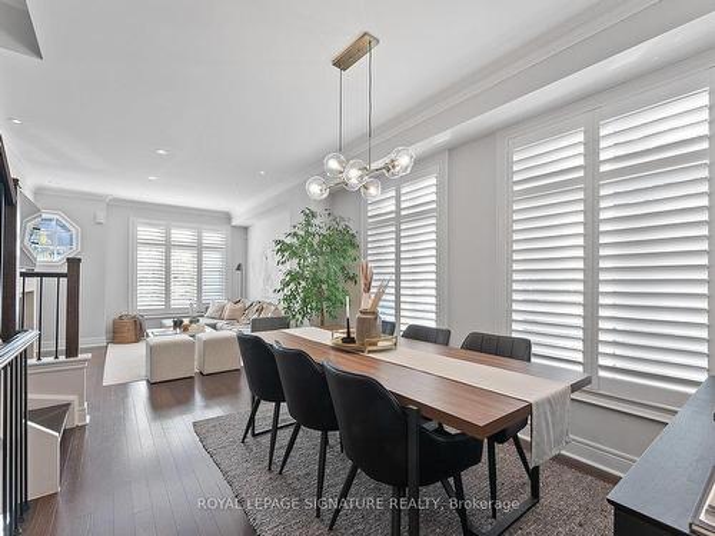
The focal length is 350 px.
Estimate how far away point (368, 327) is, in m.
2.383
